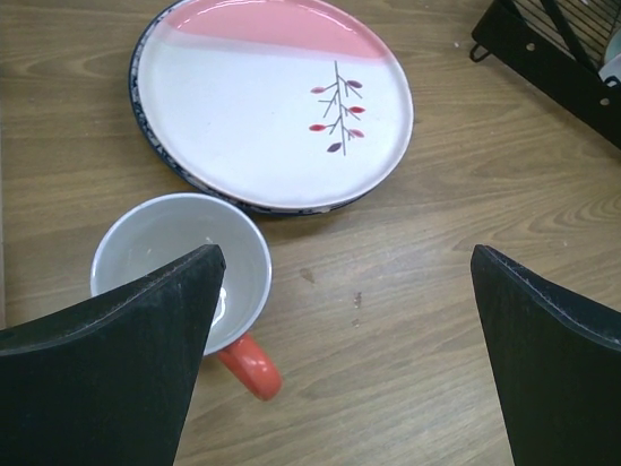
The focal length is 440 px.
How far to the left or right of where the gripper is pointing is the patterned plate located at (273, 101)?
6.4 cm to the left
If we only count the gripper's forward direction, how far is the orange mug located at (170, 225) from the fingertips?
6.1 cm
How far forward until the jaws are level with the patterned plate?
19.4 cm
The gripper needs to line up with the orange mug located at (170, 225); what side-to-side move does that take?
9.9 cm to the left
